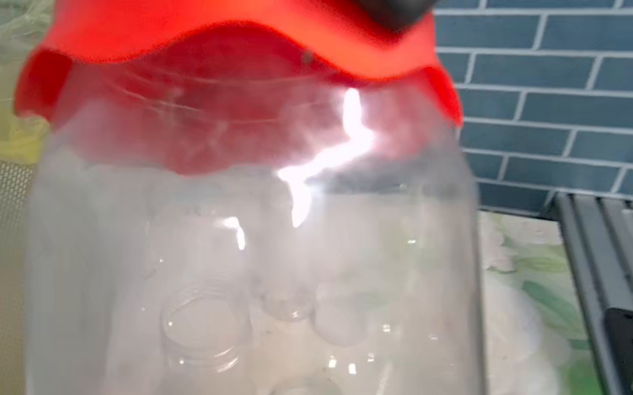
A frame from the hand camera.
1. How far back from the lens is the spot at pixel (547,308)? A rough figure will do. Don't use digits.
forty-nine centimetres
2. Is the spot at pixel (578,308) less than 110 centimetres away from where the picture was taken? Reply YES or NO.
YES
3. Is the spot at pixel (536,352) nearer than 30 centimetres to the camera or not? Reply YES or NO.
NO
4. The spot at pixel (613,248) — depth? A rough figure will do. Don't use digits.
fifty-seven centimetres
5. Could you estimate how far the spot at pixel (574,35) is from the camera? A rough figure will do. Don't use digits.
fifty-eight centimetres
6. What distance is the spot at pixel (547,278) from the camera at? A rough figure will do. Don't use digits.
fifty-three centimetres
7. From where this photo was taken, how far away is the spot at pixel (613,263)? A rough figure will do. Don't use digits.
fifty-five centimetres
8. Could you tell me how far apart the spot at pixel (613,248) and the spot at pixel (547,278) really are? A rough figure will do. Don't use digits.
nine centimetres
